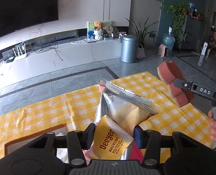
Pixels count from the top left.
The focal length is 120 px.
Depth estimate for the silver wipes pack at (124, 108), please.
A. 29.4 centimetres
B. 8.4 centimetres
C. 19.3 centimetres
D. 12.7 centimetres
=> D.
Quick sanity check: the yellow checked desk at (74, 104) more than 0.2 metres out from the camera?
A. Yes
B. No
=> A.
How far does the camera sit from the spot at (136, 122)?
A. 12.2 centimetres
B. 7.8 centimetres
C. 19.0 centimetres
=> A.
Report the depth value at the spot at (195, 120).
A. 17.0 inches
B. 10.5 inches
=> A.
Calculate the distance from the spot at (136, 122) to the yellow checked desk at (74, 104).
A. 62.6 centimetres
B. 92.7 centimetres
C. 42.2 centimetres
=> C.
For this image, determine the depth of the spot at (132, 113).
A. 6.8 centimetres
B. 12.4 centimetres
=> B.
